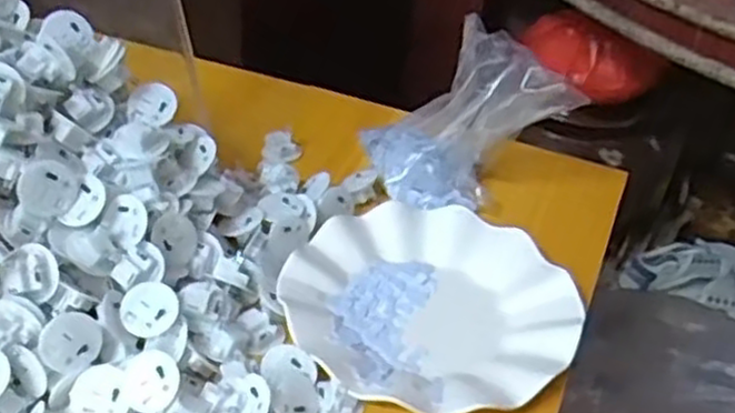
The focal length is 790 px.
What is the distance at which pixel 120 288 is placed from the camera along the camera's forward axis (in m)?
0.458

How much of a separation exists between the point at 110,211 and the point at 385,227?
19.1 cm

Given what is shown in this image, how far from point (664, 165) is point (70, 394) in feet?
3.455

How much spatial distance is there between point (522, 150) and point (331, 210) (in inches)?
7.55

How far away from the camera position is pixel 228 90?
791mm

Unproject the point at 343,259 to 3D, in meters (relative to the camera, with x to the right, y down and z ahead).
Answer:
(-0.017, 0.037, 0.540)

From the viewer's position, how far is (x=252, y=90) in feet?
2.574

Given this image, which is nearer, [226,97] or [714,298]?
[226,97]

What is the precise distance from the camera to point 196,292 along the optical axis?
0.461 metres

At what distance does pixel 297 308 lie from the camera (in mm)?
488

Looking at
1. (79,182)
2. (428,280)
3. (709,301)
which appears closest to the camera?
(79,182)

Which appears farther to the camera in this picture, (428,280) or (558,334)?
(428,280)

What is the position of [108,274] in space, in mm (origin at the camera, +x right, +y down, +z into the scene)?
(-152, 40, 457)

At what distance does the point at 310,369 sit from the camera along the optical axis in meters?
0.451

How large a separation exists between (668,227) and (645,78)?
1.312ft

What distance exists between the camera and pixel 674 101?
112.0 centimetres

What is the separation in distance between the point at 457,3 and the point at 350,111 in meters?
0.619

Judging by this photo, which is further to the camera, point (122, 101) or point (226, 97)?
point (226, 97)

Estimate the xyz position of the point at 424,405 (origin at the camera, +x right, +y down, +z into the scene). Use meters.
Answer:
(0.032, 0.113, 0.441)

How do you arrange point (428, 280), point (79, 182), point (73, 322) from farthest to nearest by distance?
point (428, 280), point (79, 182), point (73, 322)

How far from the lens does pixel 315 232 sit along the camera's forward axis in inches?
22.28

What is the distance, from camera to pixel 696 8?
0.855m

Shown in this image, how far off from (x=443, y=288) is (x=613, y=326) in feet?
1.715
